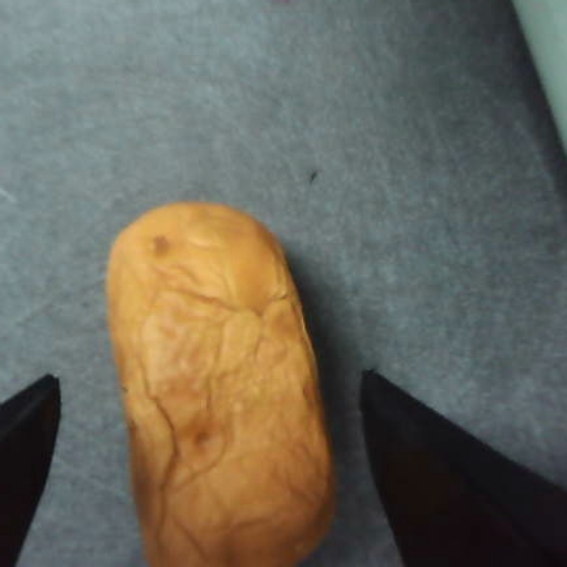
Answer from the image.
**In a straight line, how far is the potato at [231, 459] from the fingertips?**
About 0.5 inches

